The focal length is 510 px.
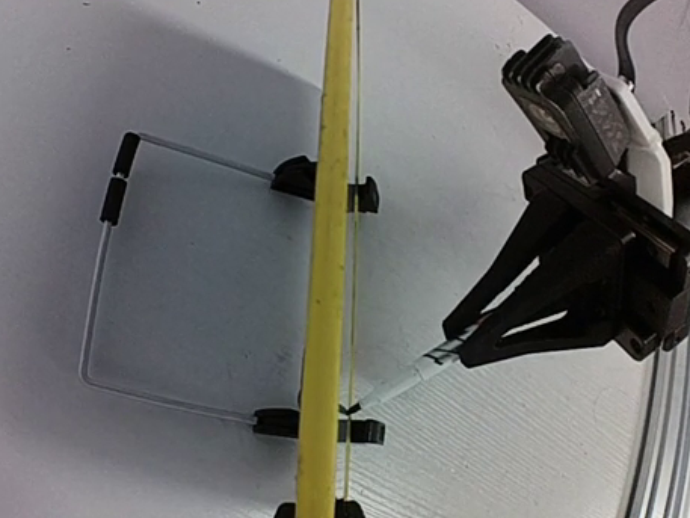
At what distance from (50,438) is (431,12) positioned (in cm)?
52.3

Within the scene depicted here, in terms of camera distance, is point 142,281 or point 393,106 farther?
point 393,106

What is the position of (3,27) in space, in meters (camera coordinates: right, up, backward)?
(-0.250, 0.171, -0.295)

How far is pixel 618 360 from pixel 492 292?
0.942 feet

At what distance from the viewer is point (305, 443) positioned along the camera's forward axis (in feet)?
0.234

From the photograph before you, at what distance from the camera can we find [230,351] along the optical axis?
28.3 cm

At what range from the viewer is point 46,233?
0.855ft

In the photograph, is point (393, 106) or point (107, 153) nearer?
point (107, 153)

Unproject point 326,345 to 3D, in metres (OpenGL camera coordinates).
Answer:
(-0.003, -0.013, -0.077)

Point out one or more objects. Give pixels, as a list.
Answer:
- wire stand (98, 283)

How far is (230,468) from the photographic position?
25.6cm

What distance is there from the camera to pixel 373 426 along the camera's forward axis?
0.932 ft

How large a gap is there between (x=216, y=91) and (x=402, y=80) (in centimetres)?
17.3

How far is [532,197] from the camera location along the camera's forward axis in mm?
246

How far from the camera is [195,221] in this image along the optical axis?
0.305 m

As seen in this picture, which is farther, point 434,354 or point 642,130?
point 434,354

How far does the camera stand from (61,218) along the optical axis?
26.8cm

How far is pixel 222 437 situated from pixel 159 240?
11.9cm
